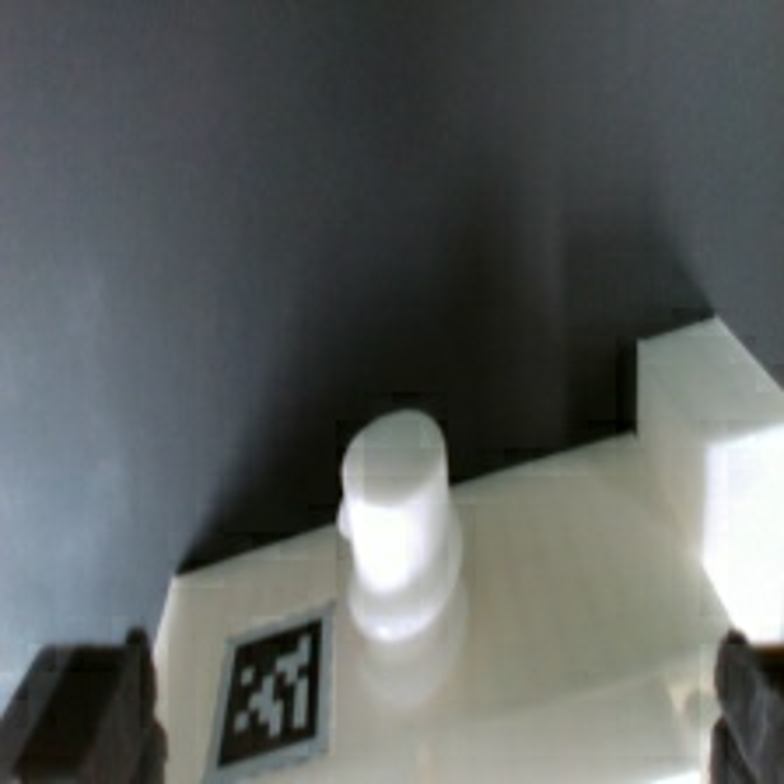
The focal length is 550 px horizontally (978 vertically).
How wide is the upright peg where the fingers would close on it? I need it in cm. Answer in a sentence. The real width of the upright peg is roughly 2.1 centimeters.
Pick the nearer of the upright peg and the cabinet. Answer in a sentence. Looking at the upright peg and the cabinet, the camera sits closer to the upright peg.
